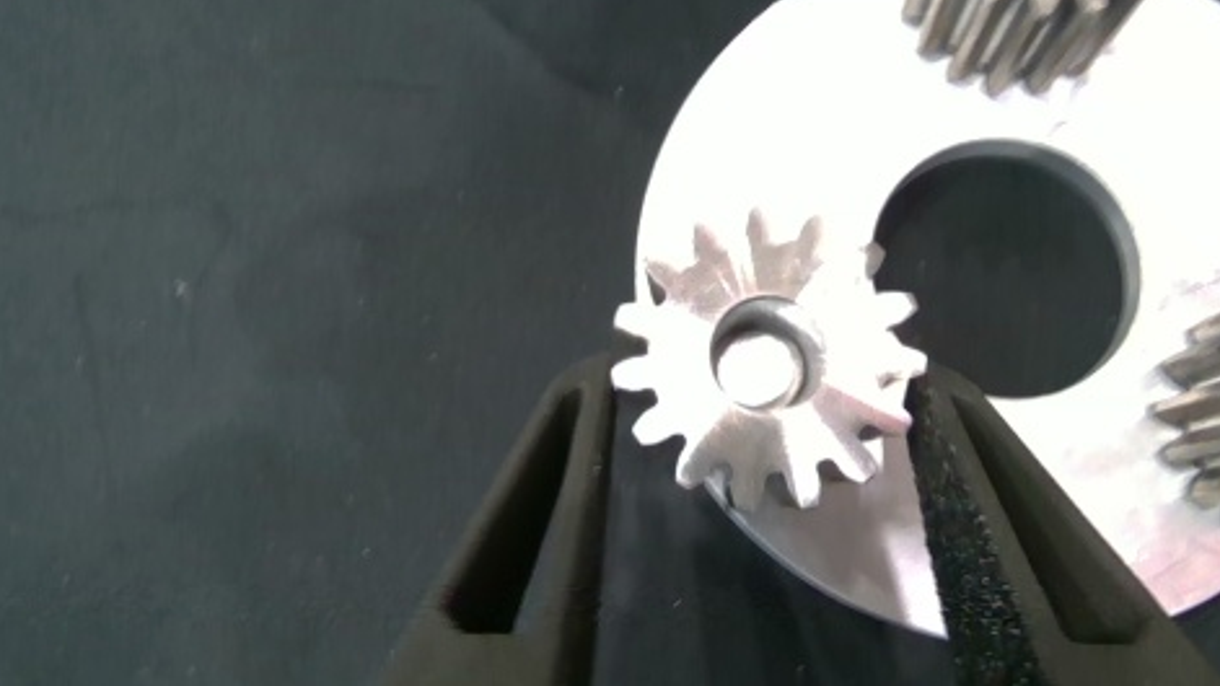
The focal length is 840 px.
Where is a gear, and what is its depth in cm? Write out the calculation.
Position in the image: (778, 368)
Edge pixels: (635, 427), (902, 294)
Span in pixels = √((902 − 635)² + (427 − 294)²) = 298 px
Physical span ≈ 4.1 cm
Depth = focal length × physical span ÷ span in pixels = 840 × 4.1 ÷ 298 = 11.6 cm
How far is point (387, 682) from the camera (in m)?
0.07
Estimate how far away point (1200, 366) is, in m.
0.14
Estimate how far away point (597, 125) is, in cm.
17.1
